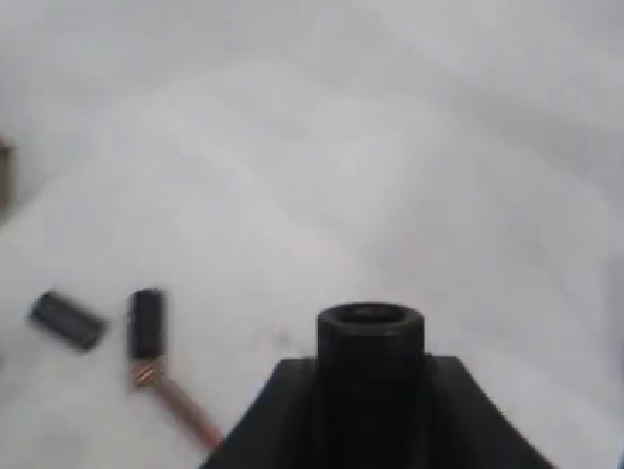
Can you tell if pixel (612,240) is more than 30 cm away from the camera?
Answer:
Yes
Can you tell if pixel (489,126) is more than 30 cm away from the camera?
Answer:
Yes
Can you tell if pixel (177,373) is more than 20 cm away from the camera?
Answer:
Yes
Can you tell if pixel (17,342) is more than 20 cm away from the camera?
Answer:
Yes
Can you tell if pixel (170,250) is more than 78 cm away from the camera?
Answer:
No
Can you tell if pixel (92,30) is more than 90 cm away from the camera?
Answer:
No
Estimate the camera's range to pixel (322,465).
Answer:
Depth: 11.0 cm.
